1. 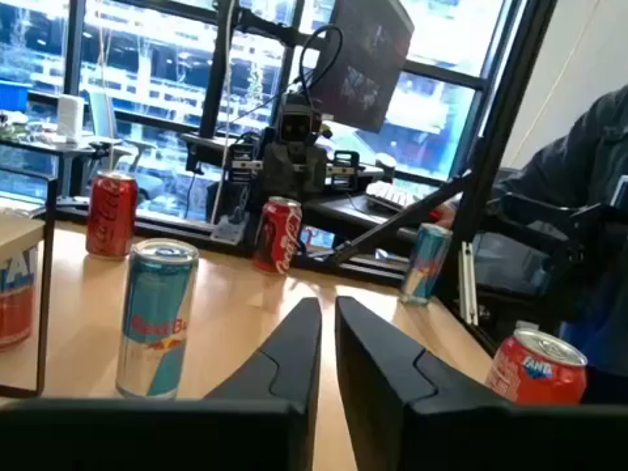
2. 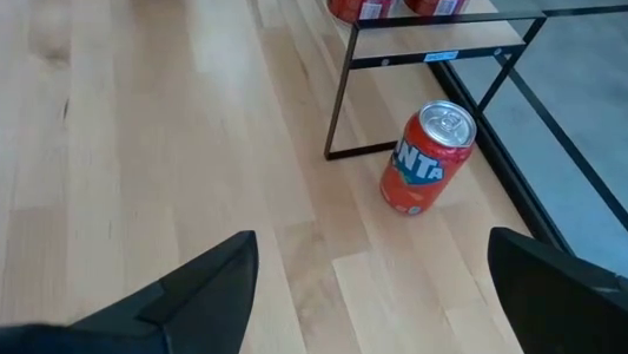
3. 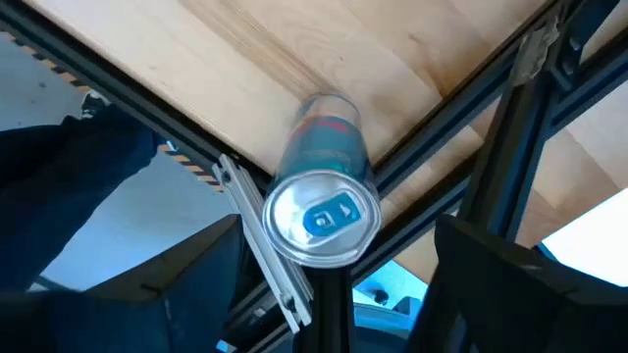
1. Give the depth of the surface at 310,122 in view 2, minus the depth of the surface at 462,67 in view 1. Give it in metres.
-2.77 meters
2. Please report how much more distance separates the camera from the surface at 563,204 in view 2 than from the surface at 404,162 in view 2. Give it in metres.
~1.16 meters
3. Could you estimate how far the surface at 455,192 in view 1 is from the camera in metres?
~0.76 meters
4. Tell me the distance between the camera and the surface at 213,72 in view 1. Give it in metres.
~1.20 meters
